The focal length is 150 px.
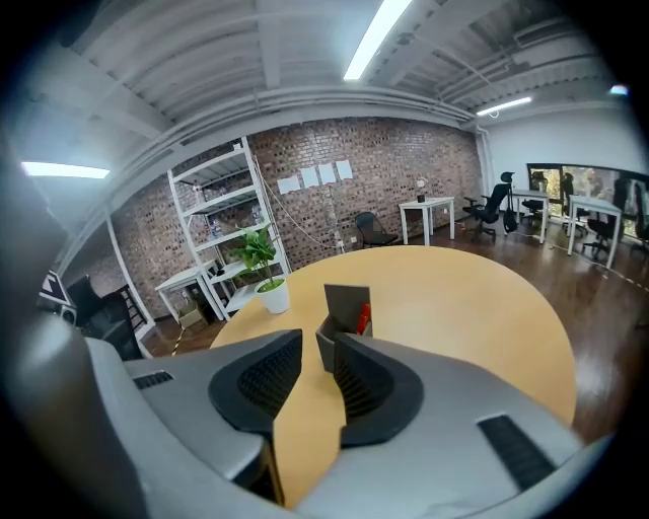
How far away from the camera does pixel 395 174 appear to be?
220.1 cm

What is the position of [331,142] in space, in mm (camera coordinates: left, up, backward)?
(-114, 1632, -1872)

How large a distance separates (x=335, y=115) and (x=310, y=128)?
0.430 meters

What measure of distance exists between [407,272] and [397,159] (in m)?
2.526

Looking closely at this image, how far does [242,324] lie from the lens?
44.6 cm

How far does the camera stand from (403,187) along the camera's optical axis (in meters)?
2.279

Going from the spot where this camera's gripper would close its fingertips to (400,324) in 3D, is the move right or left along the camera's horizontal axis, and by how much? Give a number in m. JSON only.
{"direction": "right", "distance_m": 0.177}

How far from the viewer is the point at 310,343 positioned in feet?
1.061

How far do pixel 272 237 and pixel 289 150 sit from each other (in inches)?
49.61

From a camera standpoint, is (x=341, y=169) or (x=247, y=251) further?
(x=341, y=169)

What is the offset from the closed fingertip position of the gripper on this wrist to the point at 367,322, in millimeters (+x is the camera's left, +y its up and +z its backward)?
(-75, -48, -112)

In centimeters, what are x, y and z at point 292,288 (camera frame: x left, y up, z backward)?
(12.4, -12.8, -60.7)

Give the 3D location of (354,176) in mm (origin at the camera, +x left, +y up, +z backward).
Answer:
(-461, 1183, -2076)

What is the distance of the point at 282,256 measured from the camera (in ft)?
5.569

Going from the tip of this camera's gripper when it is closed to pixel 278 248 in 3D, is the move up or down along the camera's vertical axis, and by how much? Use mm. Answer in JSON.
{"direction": "up", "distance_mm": 142}

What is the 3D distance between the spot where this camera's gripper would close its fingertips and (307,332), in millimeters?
287

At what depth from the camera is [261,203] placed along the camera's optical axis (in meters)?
1.409

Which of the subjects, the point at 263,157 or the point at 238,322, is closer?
the point at 238,322

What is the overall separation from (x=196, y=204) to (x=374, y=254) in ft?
7.524

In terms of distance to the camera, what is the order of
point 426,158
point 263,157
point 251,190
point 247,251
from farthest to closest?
point 426,158
point 263,157
point 251,190
point 247,251

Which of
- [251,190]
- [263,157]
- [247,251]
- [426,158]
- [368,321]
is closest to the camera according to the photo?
[368,321]

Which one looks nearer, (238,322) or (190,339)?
(238,322)

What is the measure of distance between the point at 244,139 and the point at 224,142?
28.87 inches

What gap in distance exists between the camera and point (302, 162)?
1.878 meters

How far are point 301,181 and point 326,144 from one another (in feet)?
2.167

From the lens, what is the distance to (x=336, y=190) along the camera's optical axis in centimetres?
207.6

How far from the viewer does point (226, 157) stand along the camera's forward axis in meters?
1.173
